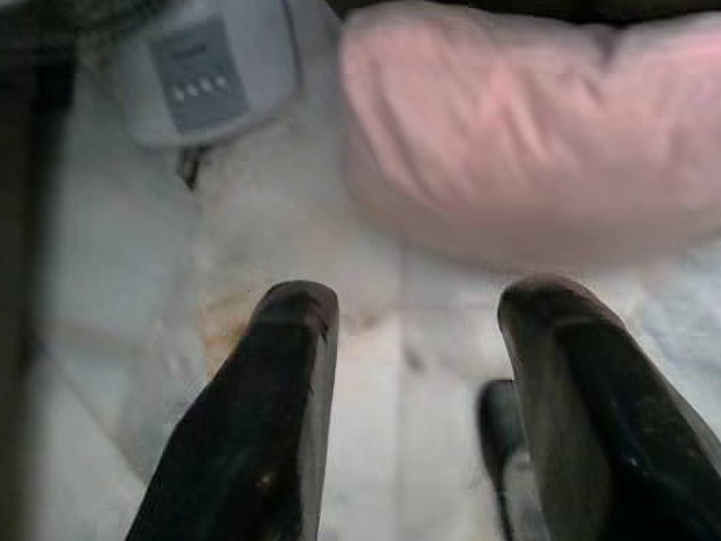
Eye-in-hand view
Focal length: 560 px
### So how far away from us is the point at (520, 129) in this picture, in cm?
34.0 cm.

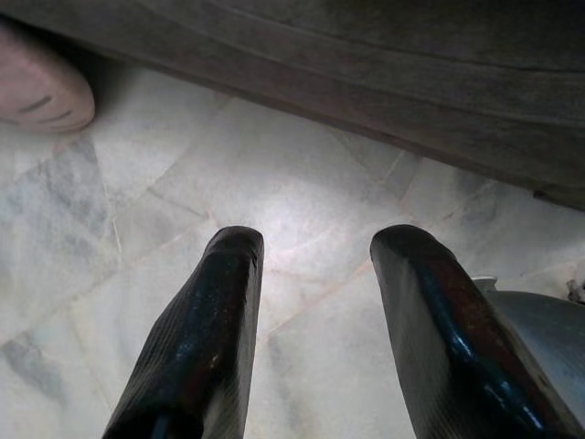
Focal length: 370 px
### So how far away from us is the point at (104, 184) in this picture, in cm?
75.4 cm.

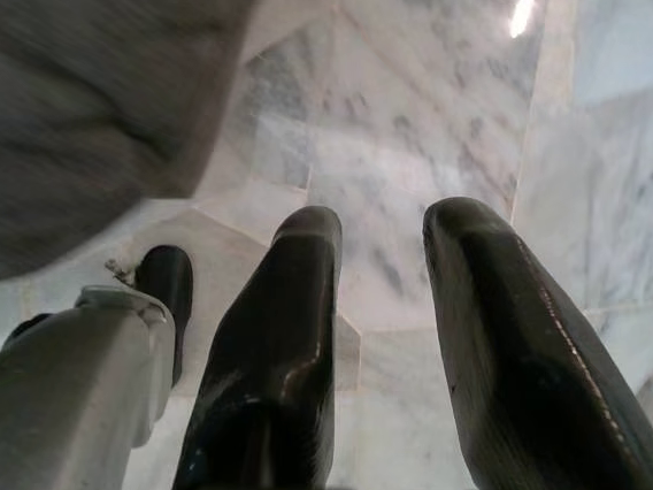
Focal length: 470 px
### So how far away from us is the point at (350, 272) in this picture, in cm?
67.3 cm.

